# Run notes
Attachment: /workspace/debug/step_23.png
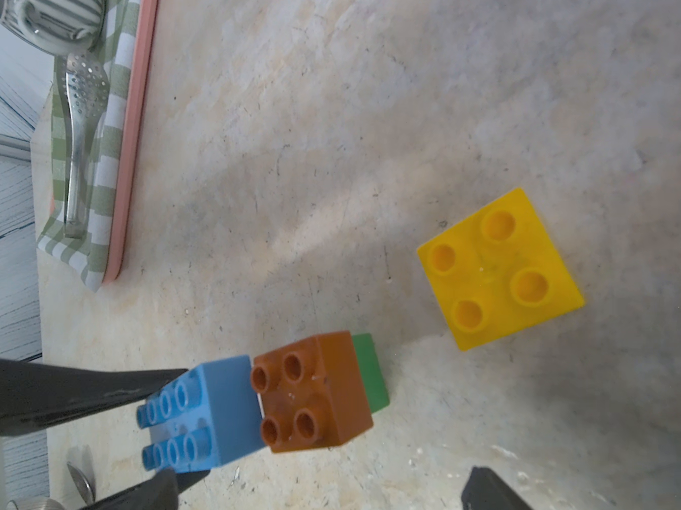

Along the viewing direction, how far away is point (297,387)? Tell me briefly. 4.1 inches from the camera.
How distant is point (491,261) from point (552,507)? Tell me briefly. 3.3 inches
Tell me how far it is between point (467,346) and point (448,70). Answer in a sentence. That's roughly 4.1 inches.
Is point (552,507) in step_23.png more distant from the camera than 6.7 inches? nope
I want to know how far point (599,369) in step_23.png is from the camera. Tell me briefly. 4.2 inches.
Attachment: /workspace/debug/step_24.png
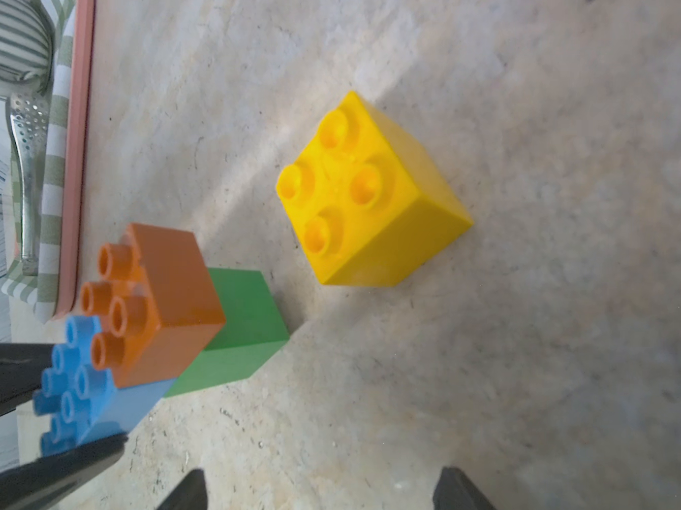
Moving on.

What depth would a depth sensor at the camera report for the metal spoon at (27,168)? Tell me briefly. 13.4 inches.
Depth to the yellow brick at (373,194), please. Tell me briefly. Approximately 2.8 inches.
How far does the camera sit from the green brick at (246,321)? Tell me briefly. About 4.8 inches from the camera.
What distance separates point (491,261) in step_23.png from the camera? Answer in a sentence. That's 3.6 inches.
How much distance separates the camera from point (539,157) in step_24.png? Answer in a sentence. It's about 3.5 inches away.
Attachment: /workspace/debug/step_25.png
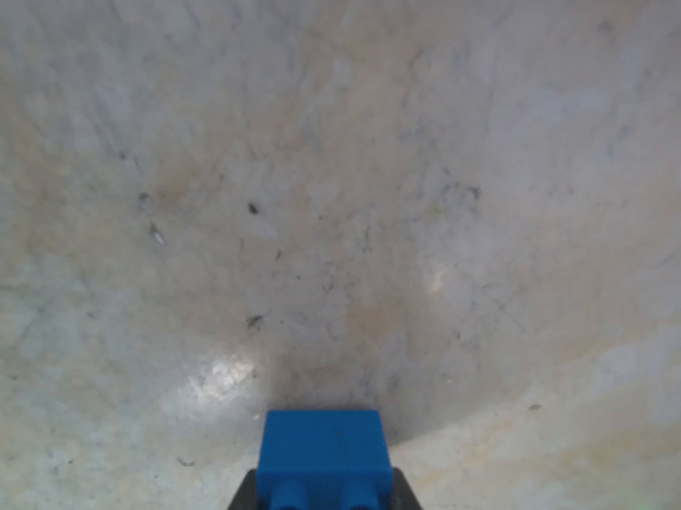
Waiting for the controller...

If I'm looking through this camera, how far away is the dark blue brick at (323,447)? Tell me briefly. About 3.2 inches from the camera.
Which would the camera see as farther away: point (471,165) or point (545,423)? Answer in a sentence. Point (545,423) sits farther back.
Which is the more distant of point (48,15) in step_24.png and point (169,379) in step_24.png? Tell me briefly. Point (48,15) in step_24.png.
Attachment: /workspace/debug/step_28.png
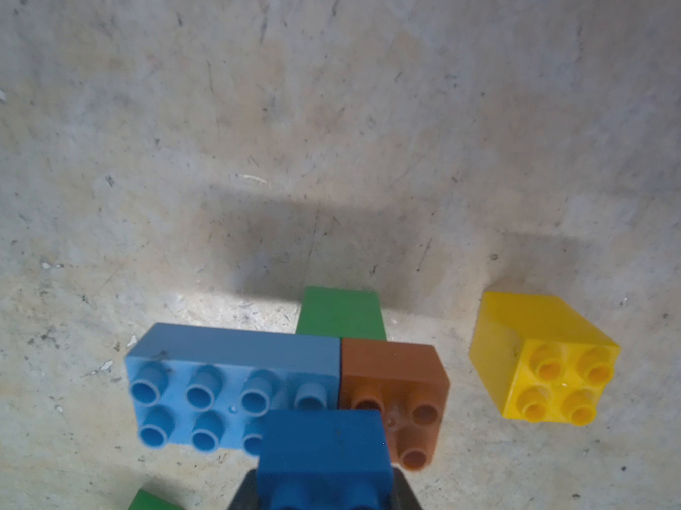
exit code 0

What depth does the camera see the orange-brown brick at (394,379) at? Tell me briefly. 4.0 inches.
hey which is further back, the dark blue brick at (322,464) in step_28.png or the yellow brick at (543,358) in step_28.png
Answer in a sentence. That would be the yellow brick.
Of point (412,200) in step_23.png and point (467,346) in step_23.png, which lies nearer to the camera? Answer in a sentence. The nearer one is point (467,346) in step_23.png.
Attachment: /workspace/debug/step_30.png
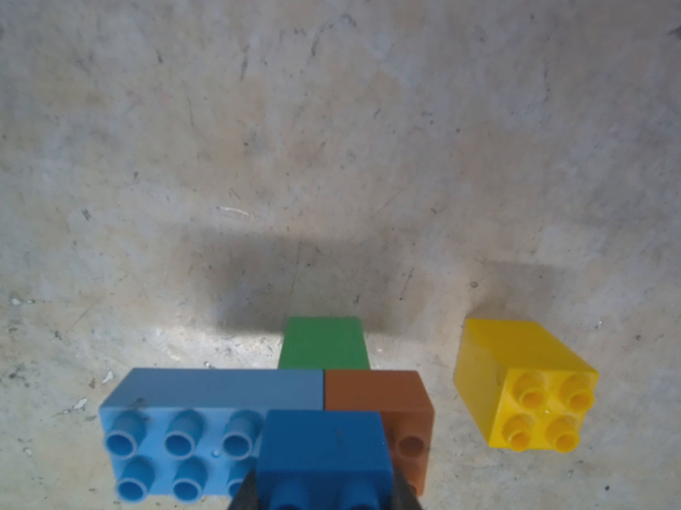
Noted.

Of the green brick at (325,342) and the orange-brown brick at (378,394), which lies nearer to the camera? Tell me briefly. Closer: the orange-brown brick
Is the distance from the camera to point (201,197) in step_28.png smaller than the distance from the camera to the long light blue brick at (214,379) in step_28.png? nope
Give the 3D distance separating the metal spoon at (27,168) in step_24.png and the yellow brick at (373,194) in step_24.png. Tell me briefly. About 16.8 inches apart.
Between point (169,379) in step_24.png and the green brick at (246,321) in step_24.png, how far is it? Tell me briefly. Best guess: 1.2 inches.
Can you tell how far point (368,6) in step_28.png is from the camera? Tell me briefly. 4.8 inches, roughly.
